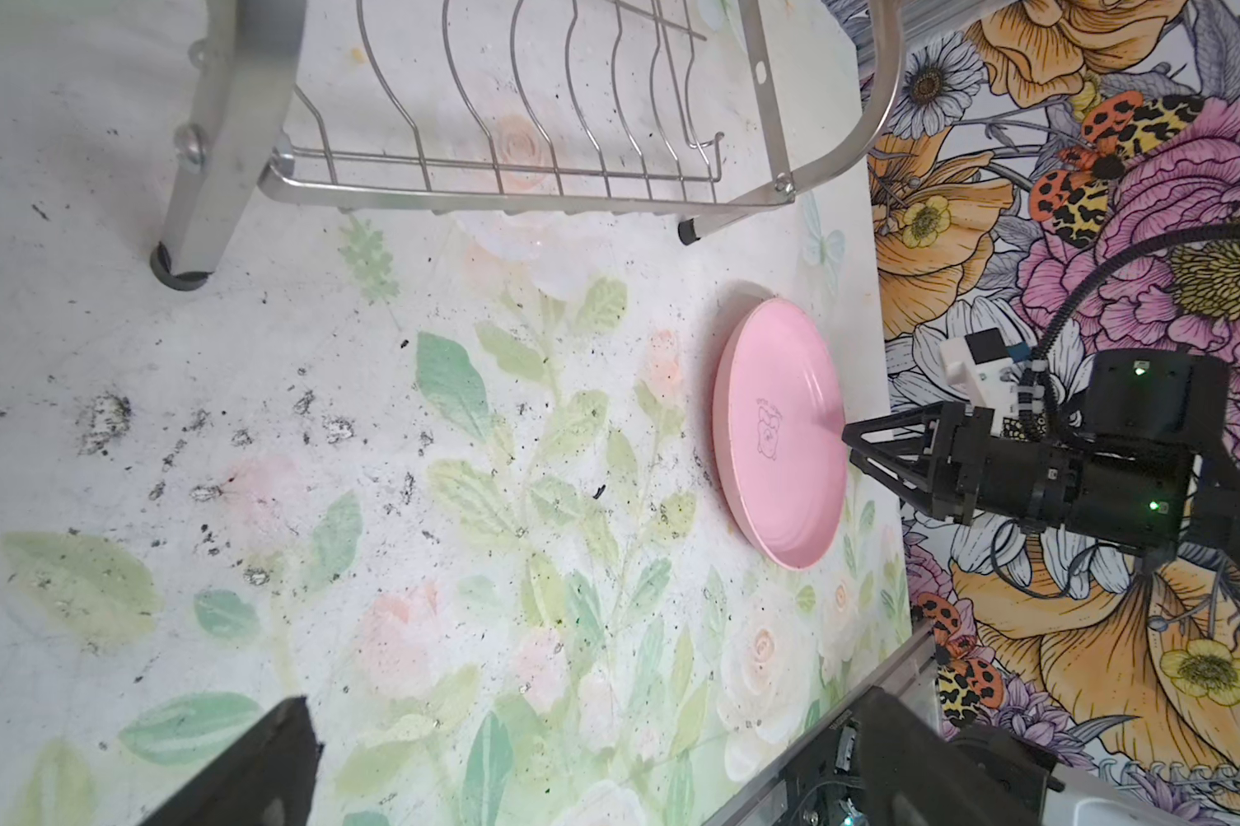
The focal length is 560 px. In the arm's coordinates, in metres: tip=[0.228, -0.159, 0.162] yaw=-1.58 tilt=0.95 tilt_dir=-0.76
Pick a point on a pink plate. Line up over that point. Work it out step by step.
Pink plate: pixel (778, 389)
Going straight down, the gripper lands at: (296, 621)
Offset right in the picture ≈ 0.368 m
Offset up in the picture ≈ 0.134 m
Picture right, in the arm's axes = (cos(yaw), sin(yaw)) = (cos(-1.58), sin(-1.58)) = (-0.009, -1.000)
Picture up, in the arm's axes = (-sin(yaw), cos(yaw)) = (1.000, -0.009)
Move = offset right × picture right + offset up × picture up = 0.368 × (-0.009, -1.000) + 0.134 × (1.000, -0.009) = (0.131, -0.369) m
New position = tip + move = (0.228, -0.159) + (0.131, -0.369) = (0.359, -0.528) m
Length of the move = √(0.131² + (-0.369)²) = 0.392 m
Already lined up (within 0.02 m)? 0.392 ≥ 0.02, so no
